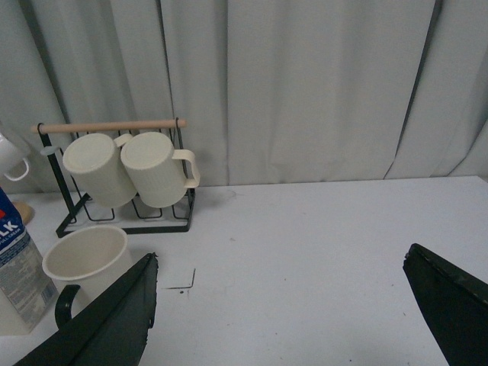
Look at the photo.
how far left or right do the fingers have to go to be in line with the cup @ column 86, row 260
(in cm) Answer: Close to 22.3 centimetres left.
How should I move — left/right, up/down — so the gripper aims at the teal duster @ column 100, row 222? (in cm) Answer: I can't answer that: there isn't a teal duster in the photo.
